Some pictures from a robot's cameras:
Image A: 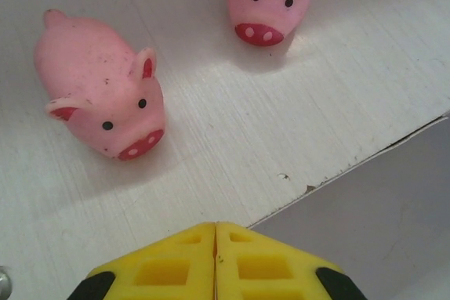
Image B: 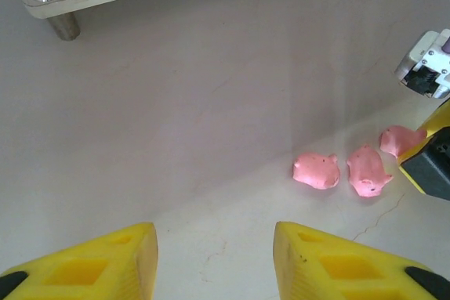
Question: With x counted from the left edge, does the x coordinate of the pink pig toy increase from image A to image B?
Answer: Yes.

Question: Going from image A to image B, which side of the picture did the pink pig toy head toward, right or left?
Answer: Right.

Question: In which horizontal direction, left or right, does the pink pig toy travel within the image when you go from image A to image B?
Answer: Right.

